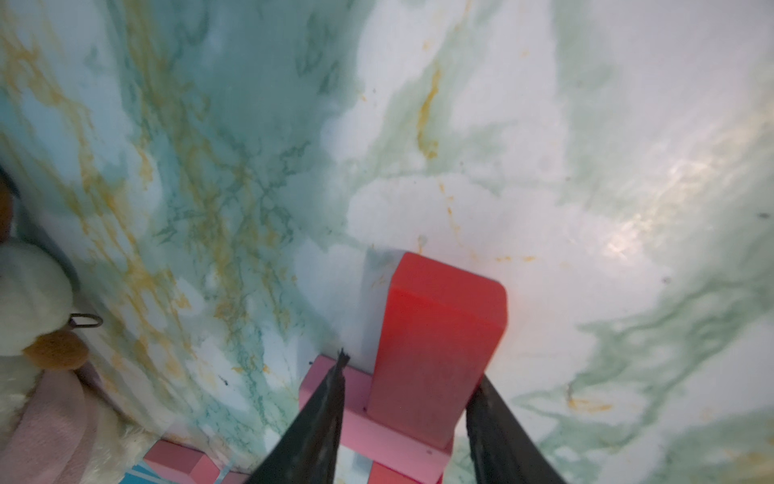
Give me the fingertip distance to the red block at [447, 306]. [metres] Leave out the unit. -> 0.045
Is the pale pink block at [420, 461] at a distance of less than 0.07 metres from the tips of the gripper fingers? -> yes
